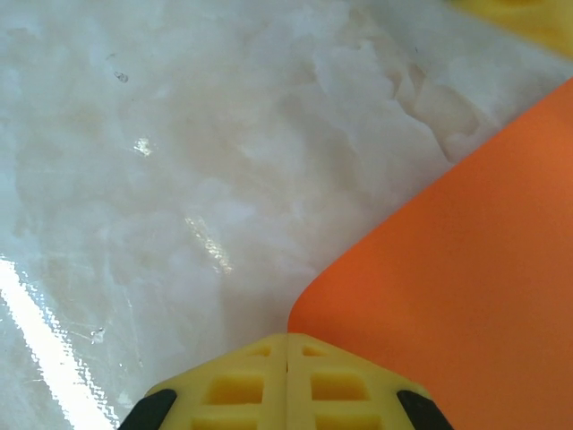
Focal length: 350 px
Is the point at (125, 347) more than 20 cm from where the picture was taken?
No
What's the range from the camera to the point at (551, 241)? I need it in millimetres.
137 mm.
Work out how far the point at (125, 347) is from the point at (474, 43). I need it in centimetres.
approx 18.8 cm
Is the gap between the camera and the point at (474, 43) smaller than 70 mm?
No
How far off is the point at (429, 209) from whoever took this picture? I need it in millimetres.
135 mm from the camera.
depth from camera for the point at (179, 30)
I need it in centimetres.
Around 14.0 cm.
